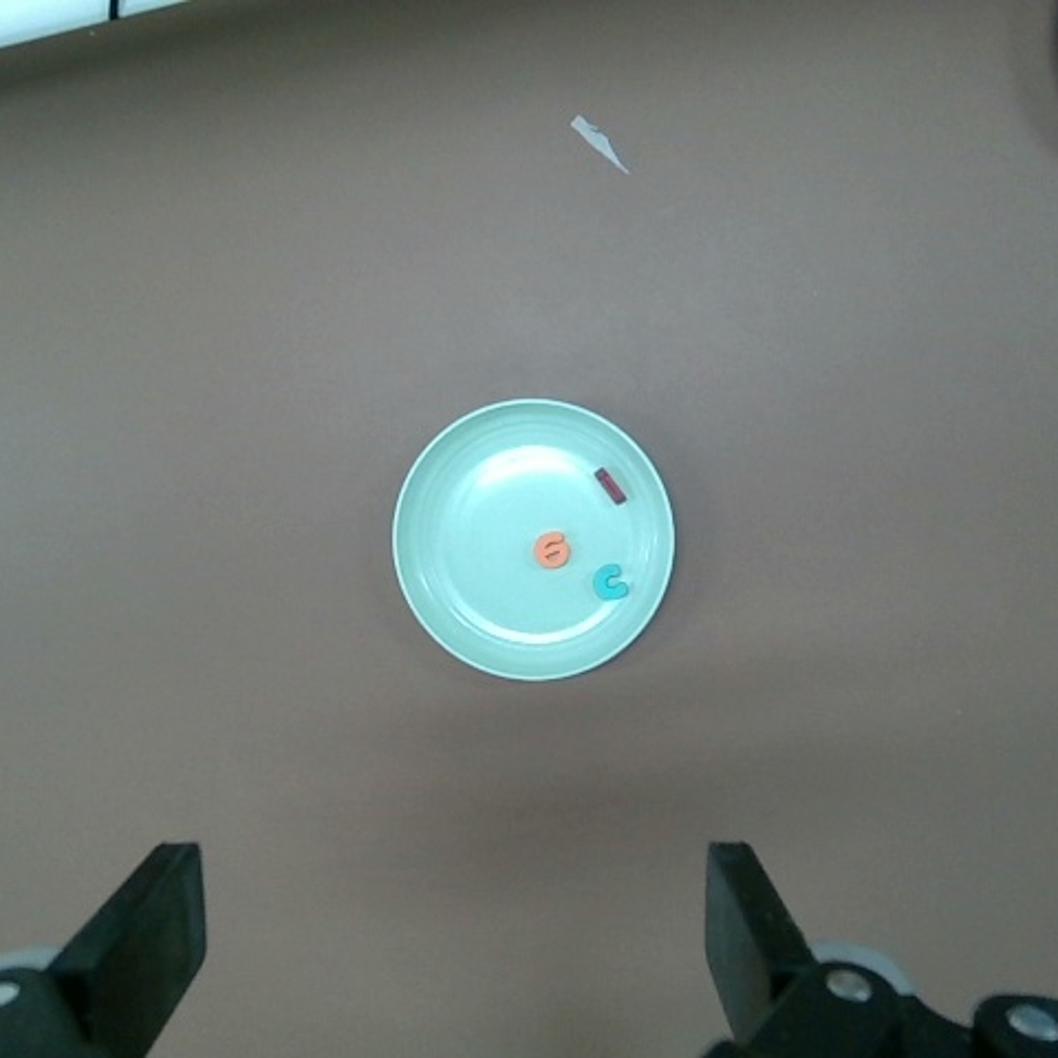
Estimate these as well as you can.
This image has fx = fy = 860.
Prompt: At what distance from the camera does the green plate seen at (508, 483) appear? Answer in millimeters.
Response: The green plate seen at (508, 483) is at a depth of 611 mm.

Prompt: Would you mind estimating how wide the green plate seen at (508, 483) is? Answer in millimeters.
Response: The real-world width of the green plate seen at (508, 483) is close to 195 mm.

